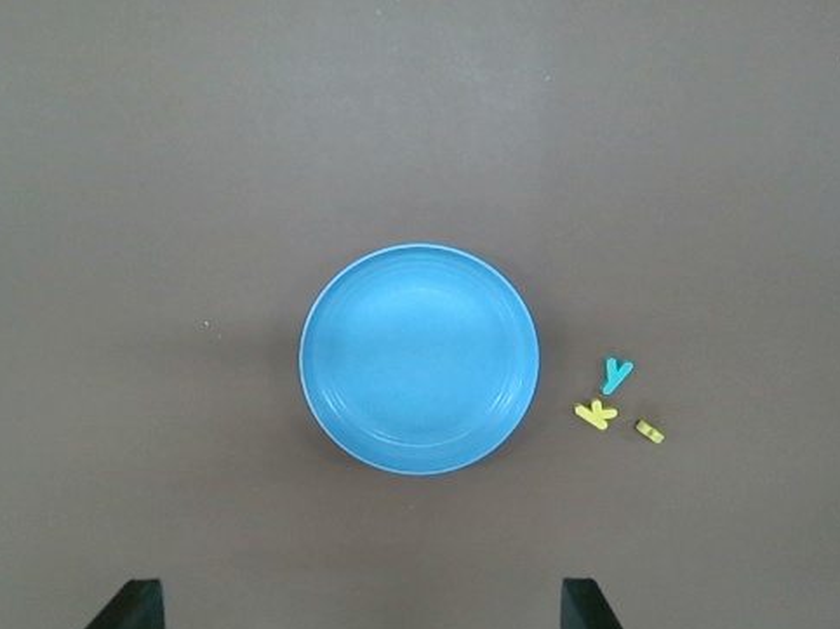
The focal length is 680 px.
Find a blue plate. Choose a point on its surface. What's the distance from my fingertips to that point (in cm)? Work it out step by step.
Where the fingertips would meet: pixel (364, 594), depth ≈ 16.4 cm
Blue plate: pixel (420, 339), depth ≈ 57.4 cm
Forward = object depth − fingertip depth = 57.4 − 16.4 = 41.0 cm
Right of the fingertips ≈ 2.1 cm
Down from the fingertips ≈ -6.2 cm
Total distance = √(forward² + right² + down²) = √(41.0² + 2.1² + (-6.2)²) = 41.5 cm
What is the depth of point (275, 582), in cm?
62.6
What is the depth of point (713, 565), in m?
0.63
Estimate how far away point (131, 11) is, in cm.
52.0
